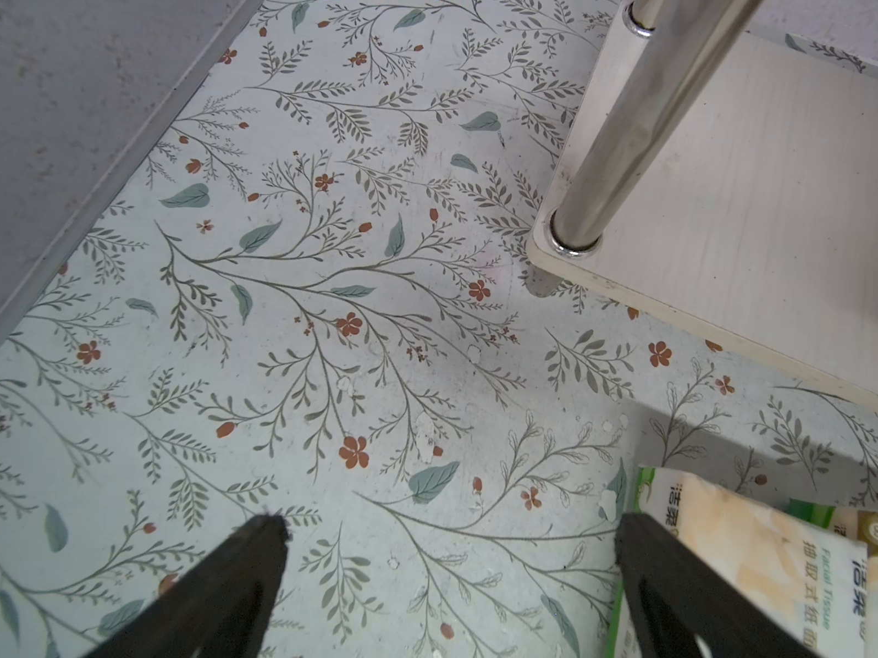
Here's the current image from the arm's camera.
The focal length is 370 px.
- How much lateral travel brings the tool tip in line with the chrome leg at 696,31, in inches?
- Right: 2.4 inches.
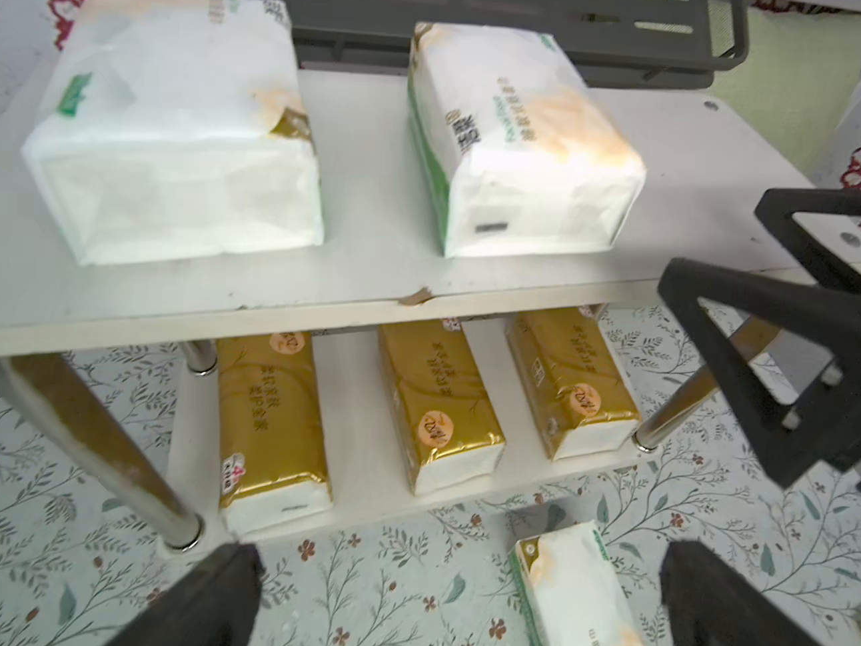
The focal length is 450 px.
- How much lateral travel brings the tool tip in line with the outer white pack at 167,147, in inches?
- Left: 4.1 inches.
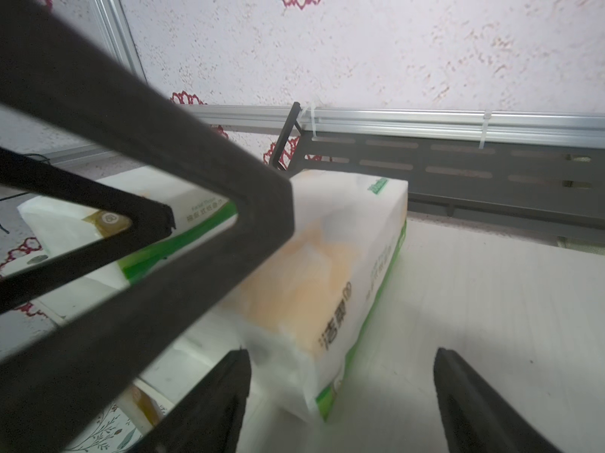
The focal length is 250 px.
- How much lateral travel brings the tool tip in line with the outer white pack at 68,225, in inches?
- Left: 6.7 inches.
